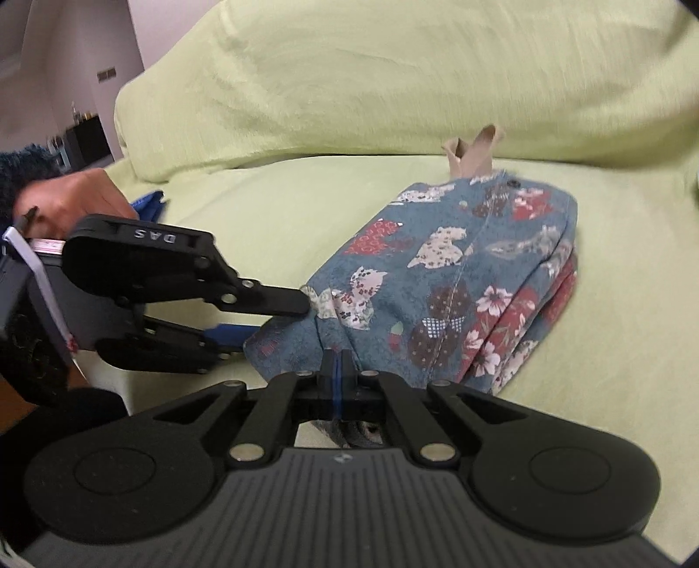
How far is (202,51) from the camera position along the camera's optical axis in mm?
564

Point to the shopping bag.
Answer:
(441, 280)

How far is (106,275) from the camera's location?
0.421ft

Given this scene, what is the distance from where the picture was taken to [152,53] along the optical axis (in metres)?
1.218

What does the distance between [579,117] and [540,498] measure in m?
0.483

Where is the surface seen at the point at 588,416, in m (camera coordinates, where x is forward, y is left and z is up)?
(0.131, -0.134, -0.073)

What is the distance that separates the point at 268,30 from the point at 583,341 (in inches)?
26.67

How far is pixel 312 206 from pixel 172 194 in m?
0.552

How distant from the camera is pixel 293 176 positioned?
555 mm

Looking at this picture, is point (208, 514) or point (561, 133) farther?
point (561, 133)

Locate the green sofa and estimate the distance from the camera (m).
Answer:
[306,210], 0.416 m

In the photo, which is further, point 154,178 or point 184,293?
point 154,178

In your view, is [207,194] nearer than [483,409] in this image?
No

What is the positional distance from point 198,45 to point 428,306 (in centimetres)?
80.0

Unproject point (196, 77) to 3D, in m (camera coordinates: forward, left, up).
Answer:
(0.618, 0.360, 0.504)

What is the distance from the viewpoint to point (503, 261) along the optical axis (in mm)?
174

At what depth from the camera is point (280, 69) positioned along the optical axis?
0.520 m

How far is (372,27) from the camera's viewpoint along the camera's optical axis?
39.4 cm

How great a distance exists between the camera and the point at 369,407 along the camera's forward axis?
0.094 meters
